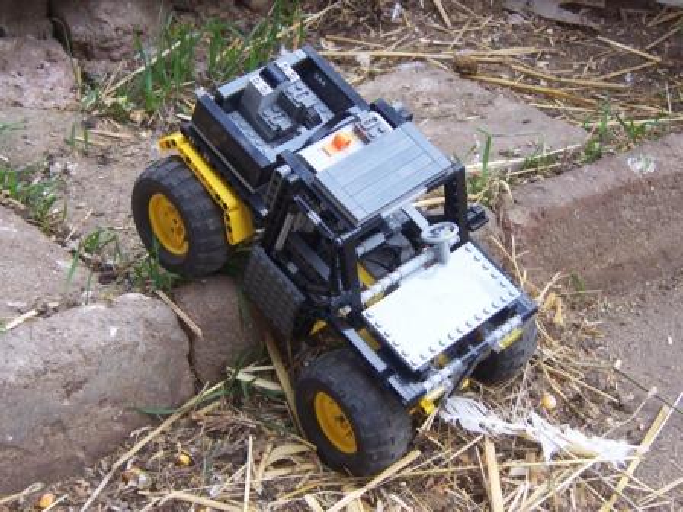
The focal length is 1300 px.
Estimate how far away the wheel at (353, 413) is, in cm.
82.8
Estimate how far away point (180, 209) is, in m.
0.85
